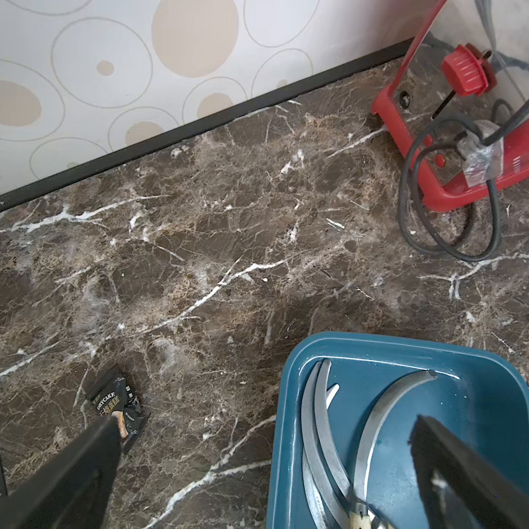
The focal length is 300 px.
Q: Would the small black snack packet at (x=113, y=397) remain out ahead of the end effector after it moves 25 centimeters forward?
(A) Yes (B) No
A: B
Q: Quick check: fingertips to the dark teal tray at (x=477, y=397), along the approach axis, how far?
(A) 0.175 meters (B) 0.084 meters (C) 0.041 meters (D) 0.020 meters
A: A
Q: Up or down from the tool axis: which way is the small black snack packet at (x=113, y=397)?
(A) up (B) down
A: B
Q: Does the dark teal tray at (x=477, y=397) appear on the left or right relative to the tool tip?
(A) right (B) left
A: A
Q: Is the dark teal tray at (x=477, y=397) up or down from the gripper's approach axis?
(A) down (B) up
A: A
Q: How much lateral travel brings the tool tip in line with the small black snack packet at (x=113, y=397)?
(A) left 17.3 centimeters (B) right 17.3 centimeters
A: A
